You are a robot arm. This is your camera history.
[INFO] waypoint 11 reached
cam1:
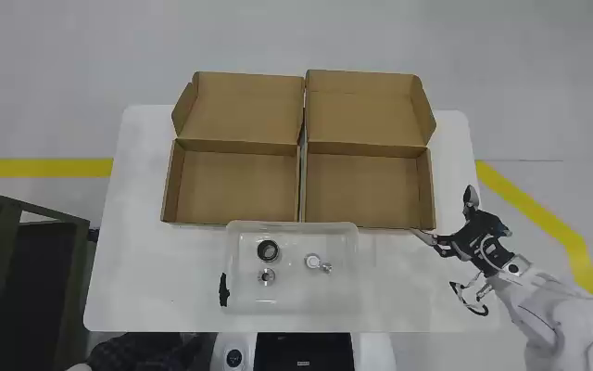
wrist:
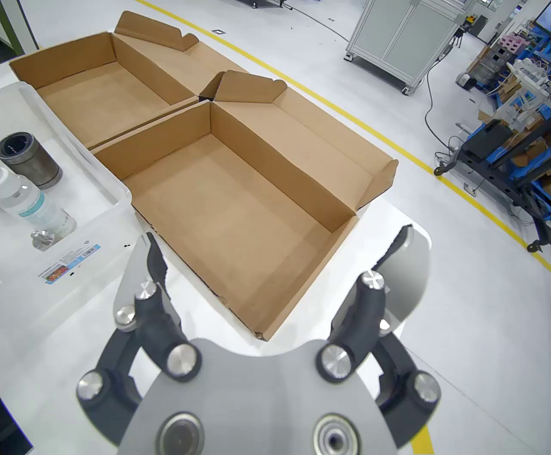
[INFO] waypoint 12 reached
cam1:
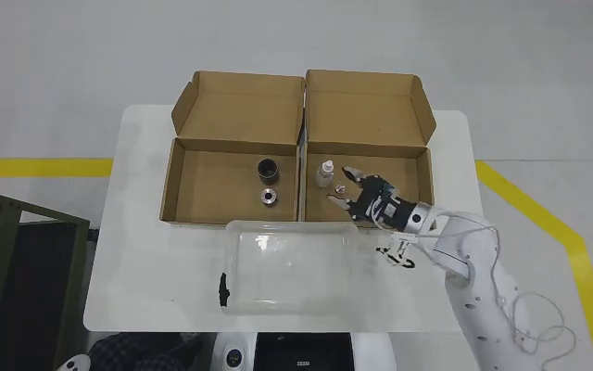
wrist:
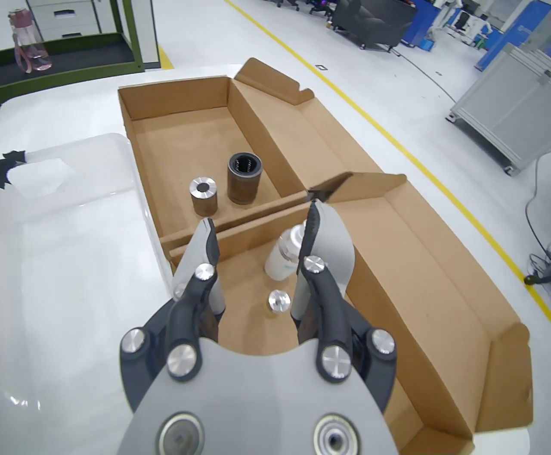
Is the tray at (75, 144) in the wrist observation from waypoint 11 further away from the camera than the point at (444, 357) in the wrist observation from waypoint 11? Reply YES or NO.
NO
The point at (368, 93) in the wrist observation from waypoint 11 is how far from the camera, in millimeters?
about 2175 millimeters
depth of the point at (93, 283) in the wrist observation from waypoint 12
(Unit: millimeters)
about 259 millimeters
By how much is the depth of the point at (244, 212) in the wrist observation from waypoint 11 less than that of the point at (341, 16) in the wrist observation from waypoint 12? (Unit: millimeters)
2675 millimeters
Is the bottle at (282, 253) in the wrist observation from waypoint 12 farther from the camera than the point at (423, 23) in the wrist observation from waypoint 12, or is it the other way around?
the point at (423, 23) in the wrist observation from waypoint 12
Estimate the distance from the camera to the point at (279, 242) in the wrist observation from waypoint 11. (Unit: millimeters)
about 334 millimeters
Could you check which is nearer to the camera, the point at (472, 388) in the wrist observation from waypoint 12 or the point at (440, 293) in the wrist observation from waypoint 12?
the point at (472, 388) in the wrist observation from waypoint 12
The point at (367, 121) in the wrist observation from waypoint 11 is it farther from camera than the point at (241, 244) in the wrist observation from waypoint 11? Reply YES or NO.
YES
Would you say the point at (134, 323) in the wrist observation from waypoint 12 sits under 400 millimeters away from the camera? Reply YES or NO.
YES
